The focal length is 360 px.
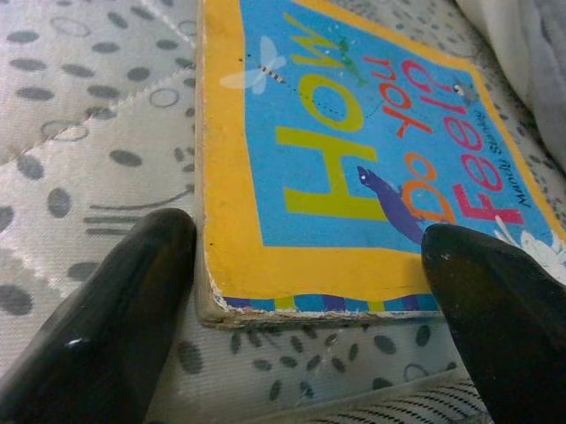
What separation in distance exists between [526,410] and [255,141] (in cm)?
9.1

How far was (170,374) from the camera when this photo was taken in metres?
0.082

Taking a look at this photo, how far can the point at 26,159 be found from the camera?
9.4cm

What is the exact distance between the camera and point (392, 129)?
0.497 ft

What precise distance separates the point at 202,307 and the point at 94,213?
3.9cm

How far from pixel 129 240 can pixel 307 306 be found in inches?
1.79

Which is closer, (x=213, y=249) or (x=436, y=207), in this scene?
(x=213, y=249)

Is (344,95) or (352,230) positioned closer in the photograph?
(352,230)

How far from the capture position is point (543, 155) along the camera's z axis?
22.1cm

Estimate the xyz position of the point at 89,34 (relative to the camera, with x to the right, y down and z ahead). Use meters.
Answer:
(-0.068, -0.060, 0.123)

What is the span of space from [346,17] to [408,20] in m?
0.084

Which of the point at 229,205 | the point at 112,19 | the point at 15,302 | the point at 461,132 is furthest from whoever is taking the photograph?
the point at 461,132

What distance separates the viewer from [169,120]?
116mm

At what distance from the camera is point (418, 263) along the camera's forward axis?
0.116 metres

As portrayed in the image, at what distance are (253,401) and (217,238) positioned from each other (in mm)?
41

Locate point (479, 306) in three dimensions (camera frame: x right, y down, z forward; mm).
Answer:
(40, 20, 75)

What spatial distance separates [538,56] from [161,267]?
25.5cm

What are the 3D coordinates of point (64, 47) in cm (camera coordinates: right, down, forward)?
(-7.2, -5.3, 11.6)

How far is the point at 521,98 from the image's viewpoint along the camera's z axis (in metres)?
0.242

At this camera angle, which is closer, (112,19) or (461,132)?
(112,19)

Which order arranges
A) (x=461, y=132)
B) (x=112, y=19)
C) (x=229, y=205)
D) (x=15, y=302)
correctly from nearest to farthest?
1. (x=15, y=302)
2. (x=229, y=205)
3. (x=112, y=19)
4. (x=461, y=132)

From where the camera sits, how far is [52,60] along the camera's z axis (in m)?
0.112

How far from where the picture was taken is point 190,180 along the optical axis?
10.7 cm
